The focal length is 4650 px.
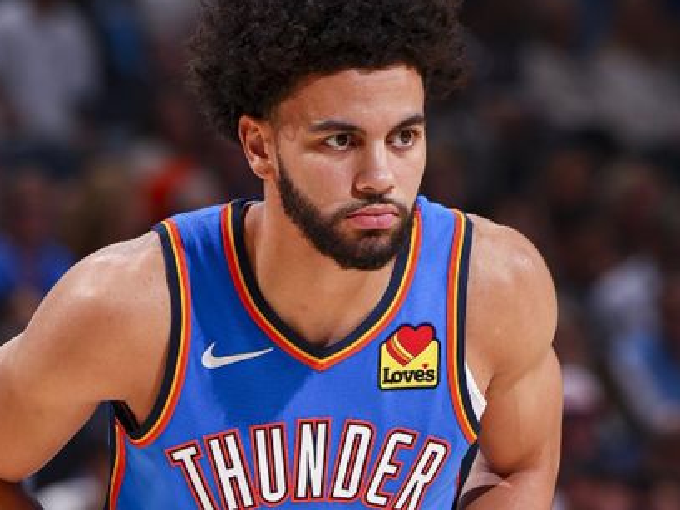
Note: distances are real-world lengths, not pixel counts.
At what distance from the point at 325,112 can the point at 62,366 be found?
0.57 metres

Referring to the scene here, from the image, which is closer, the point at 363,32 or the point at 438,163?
the point at 363,32

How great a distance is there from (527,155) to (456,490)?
17.0 meters

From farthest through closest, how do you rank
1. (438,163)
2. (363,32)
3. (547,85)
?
1. (547,85)
2. (438,163)
3. (363,32)

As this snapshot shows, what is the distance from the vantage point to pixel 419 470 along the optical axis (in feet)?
24.3

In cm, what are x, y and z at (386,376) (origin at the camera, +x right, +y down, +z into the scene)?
(7, 19, 741)

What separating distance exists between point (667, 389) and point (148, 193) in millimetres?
3403

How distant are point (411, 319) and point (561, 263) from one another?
15.8 meters

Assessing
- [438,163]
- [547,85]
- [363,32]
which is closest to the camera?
[363,32]

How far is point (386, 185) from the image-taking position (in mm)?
7080

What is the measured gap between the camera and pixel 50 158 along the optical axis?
22741 millimetres

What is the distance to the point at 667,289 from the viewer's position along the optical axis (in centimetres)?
2242

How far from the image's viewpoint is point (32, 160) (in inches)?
887

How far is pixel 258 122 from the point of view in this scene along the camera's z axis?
7.35 m

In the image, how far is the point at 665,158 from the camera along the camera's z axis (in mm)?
26210

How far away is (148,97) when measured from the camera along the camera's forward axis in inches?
947

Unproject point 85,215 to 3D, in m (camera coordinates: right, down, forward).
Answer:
(-1.06, -0.17, 19.32)

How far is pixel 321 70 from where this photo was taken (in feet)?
23.4

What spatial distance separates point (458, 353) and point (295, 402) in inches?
12.8

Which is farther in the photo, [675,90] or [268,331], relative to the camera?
[675,90]

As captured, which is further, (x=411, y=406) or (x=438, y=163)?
(x=438, y=163)

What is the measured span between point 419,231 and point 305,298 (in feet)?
0.96

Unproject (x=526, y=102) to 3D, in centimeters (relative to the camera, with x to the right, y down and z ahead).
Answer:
(102, -84, 2561)
